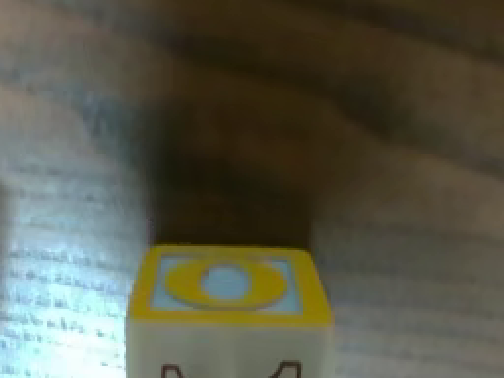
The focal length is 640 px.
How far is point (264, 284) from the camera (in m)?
0.10
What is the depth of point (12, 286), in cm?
12.1
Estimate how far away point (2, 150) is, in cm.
11.3
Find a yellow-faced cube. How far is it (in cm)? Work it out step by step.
Location: (229, 321)
Edges: (126, 366), (332, 371)
Apparent size = sqrt((332 - 126)^2 + (371 - 366)^2) = 206 px
Actual size ≈ 3.1 cm
Distance = focal length * actual size / apparent size = 640 * 3.1 / 206 = 9.6 cm
